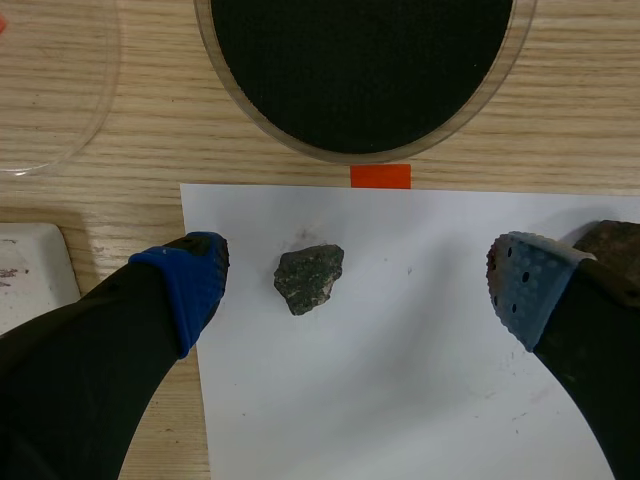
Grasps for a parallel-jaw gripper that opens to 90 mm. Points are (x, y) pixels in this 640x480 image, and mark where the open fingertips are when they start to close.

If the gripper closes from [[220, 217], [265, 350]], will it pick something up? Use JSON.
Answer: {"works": false, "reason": "misses"}

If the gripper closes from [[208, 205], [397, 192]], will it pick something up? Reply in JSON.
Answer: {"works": false, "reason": "misses"}

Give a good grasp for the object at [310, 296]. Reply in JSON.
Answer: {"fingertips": [[248, 265], [371, 274]]}

